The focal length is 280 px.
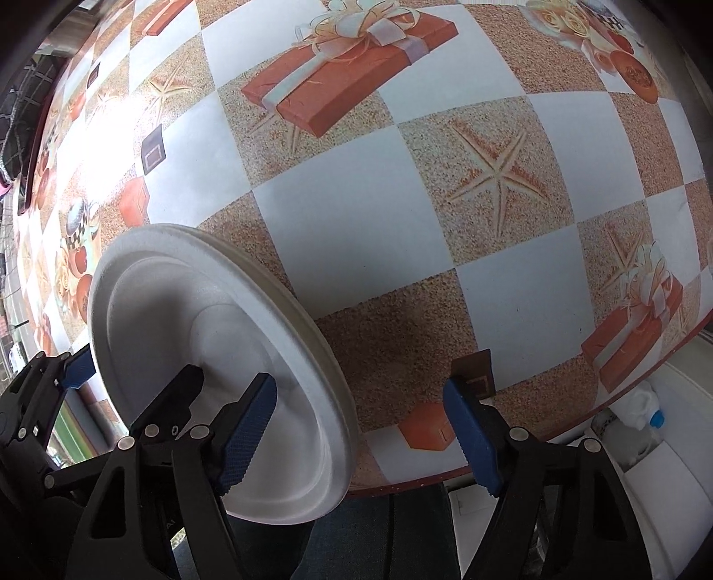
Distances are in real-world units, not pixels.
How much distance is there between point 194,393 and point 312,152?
142mm

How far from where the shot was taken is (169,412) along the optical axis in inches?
4.35

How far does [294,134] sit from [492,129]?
0.314ft

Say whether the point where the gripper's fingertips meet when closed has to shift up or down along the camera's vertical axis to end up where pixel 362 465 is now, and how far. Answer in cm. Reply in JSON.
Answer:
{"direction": "down", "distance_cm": 6.8}

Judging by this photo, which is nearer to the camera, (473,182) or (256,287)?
(256,287)

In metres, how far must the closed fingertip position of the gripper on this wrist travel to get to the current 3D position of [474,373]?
0.060

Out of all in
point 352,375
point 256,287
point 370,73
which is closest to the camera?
point 256,287

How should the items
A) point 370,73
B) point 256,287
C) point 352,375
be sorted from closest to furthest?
point 256,287 → point 370,73 → point 352,375

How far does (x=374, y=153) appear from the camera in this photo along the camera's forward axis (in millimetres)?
112

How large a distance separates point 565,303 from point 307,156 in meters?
0.152

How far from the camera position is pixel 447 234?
11.9 cm

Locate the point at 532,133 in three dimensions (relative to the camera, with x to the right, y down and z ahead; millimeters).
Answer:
(87, -86, 98)

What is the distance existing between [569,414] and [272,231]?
8.32 inches

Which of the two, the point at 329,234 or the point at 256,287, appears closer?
the point at 256,287

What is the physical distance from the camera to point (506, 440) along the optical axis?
2.75 inches

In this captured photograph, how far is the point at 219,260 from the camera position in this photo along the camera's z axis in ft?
0.208

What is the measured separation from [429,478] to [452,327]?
0.364 feet

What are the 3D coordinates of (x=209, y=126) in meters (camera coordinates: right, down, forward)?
(-0.084, -0.100, 0.114)

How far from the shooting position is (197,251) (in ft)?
0.209

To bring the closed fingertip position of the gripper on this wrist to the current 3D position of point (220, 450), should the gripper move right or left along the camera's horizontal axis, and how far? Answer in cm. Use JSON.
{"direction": "left", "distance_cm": 4.6}

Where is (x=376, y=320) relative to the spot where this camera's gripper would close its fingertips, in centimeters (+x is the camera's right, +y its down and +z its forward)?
(0.7, -2.9, 0.4)

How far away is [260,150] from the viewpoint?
0.381 ft

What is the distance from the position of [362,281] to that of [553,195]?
10.8 centimetres

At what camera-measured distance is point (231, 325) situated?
132 millimetres

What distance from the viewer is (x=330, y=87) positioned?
10.2 centimetres

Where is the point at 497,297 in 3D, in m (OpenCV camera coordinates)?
(0.067, -0.004, 0.123)

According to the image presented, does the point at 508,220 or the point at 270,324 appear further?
the point at 508,220
